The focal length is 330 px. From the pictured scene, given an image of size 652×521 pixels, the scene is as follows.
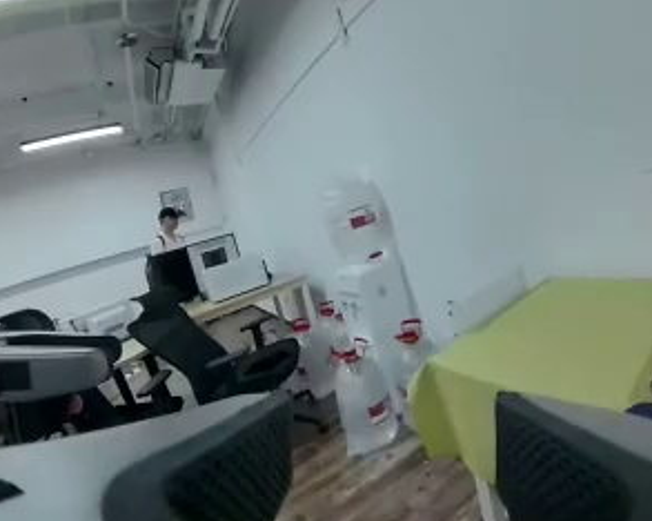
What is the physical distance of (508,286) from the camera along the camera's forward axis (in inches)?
39.10

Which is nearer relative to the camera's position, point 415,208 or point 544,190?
point 544,190

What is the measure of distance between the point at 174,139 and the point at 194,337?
5.050 metres

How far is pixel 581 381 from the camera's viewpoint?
493mm

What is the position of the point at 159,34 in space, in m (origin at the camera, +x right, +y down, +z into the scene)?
(-1.840, -2.324, 3.020)

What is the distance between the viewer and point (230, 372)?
1.953 meters

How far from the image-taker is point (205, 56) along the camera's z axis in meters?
3.141

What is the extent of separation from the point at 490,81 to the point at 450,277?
36.37 inches

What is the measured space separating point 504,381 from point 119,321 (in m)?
2.437

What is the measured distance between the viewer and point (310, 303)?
10.087 ft

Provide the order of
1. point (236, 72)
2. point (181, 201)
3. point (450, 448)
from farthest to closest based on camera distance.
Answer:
point (181, 201) > point (236, 72) > point (450, 448)

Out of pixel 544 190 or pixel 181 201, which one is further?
pixel 181 201

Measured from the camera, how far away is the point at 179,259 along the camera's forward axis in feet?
10.853

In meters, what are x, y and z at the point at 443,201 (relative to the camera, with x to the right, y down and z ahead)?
(0.542, -0.273, 1.473)

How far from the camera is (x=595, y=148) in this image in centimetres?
80.2

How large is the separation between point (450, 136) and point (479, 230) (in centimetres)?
42.6

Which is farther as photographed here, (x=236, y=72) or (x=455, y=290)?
(x=236, y=72)

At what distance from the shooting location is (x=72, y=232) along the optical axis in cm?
536.4

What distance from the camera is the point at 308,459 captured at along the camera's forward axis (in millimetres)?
1776

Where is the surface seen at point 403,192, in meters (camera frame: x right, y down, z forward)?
(0.404, -0.358, 1.705)

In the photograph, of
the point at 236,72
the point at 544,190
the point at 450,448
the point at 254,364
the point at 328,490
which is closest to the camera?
the point at 450,448

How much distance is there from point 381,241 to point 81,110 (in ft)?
16.609

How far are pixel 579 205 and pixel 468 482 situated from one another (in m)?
1.228
